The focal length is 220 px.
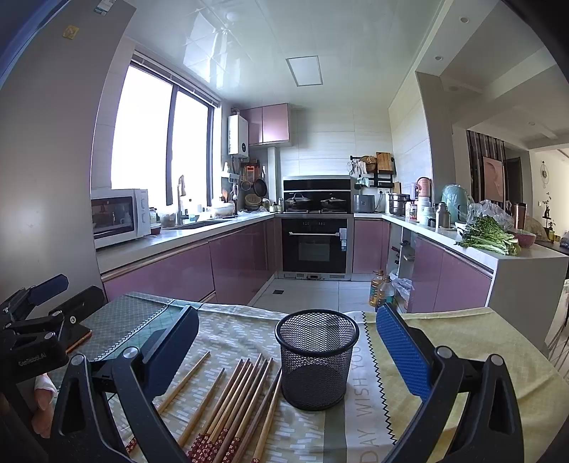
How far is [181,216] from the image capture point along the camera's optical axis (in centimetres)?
161.0

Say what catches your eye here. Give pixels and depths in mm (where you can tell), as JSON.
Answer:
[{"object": "black mesh cup", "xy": [316, 359]}, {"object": "oven", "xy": [314, 245], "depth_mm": 2498}, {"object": "table", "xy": [462, 342], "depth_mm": 256}, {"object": "chopsticks", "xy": [234, 402], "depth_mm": 210}]

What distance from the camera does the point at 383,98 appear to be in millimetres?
2079

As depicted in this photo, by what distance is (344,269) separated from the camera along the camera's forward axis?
97.62 inches

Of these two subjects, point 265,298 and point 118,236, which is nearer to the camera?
point 118,236

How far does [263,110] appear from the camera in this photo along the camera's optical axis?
8.330 feet

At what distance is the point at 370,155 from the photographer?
2.627 meters

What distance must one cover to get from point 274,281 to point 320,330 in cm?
237.1

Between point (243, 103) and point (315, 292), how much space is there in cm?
252.7

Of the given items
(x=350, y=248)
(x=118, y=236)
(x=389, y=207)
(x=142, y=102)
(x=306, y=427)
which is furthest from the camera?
(x=350, y=248)

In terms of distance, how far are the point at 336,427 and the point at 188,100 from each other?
2608 millimetres

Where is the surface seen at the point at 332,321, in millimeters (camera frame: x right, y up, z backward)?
(55, -88, -240)

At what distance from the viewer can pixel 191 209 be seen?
5.874ft

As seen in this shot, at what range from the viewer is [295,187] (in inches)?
110.40

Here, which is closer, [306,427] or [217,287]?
[306,427]

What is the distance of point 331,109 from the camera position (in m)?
2.580

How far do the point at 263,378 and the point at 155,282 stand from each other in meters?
0.744

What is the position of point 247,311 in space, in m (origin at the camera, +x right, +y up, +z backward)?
(-0.079, -0.133, -0.430)
